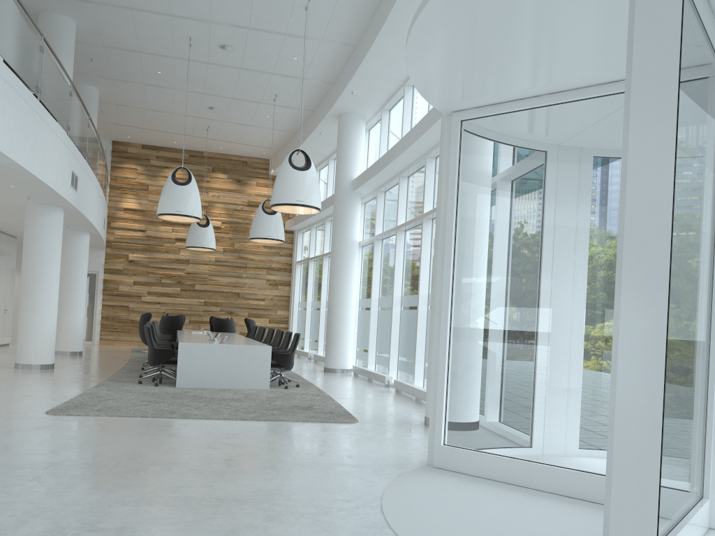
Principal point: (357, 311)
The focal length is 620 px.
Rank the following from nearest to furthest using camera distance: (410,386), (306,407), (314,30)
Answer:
(306,407) < (410,386) < (314,30)

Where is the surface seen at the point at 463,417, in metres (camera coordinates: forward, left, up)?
(5.28, -0.91, -0.91)

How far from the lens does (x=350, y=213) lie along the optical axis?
14.6m

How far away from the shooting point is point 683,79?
2.41 m

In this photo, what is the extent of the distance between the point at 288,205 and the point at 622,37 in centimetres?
692

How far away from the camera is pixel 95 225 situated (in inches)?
571

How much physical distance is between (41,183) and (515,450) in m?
8.36

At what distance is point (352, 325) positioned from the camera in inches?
580

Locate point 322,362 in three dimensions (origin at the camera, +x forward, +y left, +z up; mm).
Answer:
(17815, 1014, -1488)

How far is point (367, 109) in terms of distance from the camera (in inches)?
565

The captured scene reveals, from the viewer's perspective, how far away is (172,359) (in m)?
10.1

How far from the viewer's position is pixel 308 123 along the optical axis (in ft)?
55.1

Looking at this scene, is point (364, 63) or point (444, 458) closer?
point (444, 458)

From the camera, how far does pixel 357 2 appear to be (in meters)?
10.6

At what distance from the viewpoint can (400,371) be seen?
12.2 metres

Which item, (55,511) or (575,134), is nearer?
(55,511)

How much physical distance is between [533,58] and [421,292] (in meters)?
6.76

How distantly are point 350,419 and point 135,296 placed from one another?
14.8m

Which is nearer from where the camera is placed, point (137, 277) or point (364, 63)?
point (364, 63)

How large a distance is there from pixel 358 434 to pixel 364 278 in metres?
8.67

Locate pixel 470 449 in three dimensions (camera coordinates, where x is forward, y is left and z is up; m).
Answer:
(5.23, -0.95, -1.17)

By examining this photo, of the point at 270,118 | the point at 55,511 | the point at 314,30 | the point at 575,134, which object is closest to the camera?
the point at 55,511

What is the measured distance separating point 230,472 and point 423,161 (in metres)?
7.87
